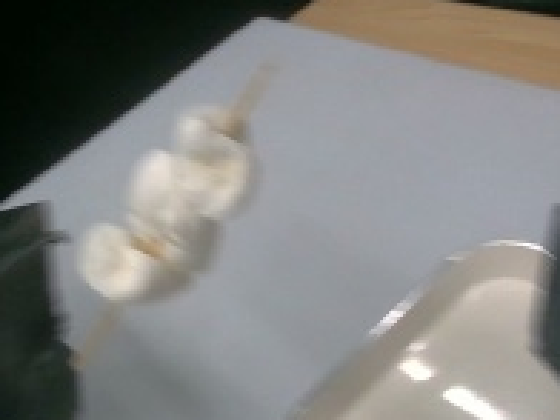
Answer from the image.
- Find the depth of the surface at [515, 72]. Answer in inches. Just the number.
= 16.8
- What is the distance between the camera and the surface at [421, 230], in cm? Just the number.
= 32.9
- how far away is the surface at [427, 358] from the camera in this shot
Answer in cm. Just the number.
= 27.4
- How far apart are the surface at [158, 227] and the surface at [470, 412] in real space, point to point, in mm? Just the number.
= 163
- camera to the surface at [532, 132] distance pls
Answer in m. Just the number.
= 0.355
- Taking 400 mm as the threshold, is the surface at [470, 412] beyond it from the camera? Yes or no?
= No
